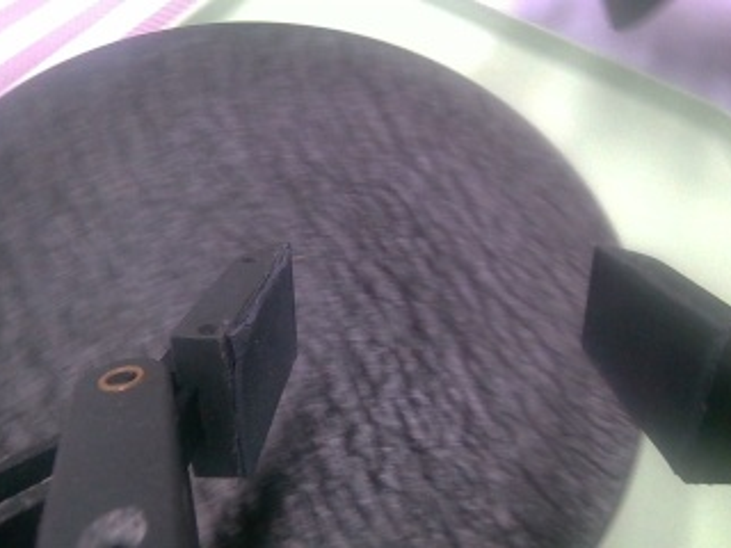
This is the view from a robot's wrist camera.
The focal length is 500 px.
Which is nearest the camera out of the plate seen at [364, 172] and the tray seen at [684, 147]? The plate is closest.
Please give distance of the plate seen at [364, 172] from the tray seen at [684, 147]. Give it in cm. That's roughly 16.5 cm.
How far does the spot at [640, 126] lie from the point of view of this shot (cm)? 23.9 cm, roughly.
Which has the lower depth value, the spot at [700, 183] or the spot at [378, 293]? Looks like the spot at [378, 293].
